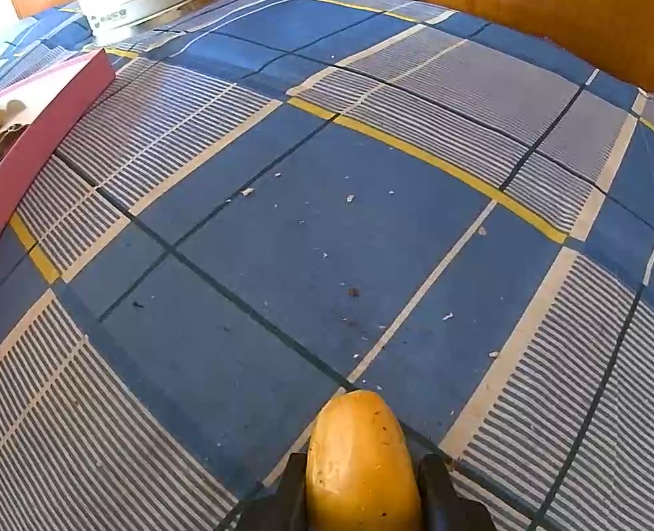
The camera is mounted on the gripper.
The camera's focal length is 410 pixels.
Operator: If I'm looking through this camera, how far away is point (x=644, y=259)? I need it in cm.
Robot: Somewhere near 15.2 centimetres.
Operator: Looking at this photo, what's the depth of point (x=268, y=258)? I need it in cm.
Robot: Its depth is about 16.4 centimetres.
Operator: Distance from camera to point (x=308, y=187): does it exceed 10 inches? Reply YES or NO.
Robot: NO
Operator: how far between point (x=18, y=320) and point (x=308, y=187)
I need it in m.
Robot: They're about 0.152 metres apart.
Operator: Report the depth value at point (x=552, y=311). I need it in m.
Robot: It's about 0.140 metres away.
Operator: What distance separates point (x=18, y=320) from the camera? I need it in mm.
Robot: Close to 156 millimetres.
